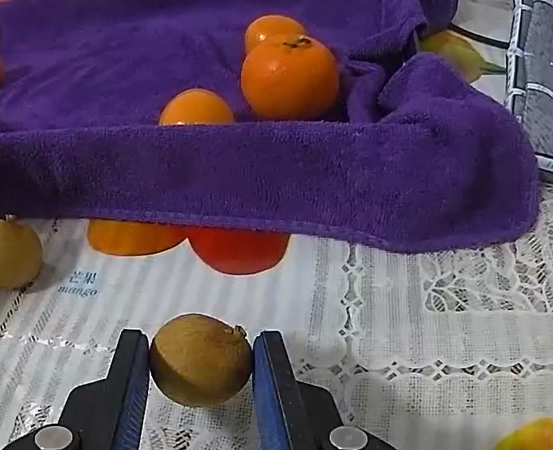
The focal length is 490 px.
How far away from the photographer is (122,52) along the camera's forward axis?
0.293m

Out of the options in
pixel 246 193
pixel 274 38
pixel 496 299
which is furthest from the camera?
pixel 274 38

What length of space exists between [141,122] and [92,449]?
18.7cm

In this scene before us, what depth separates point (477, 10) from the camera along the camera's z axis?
29.4 centimetres

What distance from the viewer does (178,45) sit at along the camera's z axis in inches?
11.21

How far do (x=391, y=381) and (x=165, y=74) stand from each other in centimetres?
20.6

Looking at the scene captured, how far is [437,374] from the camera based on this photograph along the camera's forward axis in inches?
5.25

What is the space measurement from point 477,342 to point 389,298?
33mm

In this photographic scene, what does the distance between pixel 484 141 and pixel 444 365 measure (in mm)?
74

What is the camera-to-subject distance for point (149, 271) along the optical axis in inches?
6.81

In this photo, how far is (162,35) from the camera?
300 mm

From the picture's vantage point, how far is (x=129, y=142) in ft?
0.554

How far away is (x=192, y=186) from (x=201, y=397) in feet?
0.283

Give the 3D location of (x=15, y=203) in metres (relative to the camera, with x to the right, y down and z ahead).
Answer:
(-0.115, -0.010, 0.194)

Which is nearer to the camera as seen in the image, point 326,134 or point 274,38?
point 326,134

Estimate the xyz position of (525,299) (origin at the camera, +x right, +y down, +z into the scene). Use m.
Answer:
(0.084, 0.024, 0.147)

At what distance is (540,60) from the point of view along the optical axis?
213mm

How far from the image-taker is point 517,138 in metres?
0.162

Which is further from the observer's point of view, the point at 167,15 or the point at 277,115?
the point at 167,15

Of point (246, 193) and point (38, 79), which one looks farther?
point (38, 79)

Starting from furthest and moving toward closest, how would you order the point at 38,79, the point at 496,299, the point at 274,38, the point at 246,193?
the point at 38,79
the point at 274,38
the point at 246,193
the point at 496,299

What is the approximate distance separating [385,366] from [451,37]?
8.74 inches

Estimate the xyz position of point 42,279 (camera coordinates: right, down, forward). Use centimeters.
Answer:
(-9.0, 2.2, 17.4)
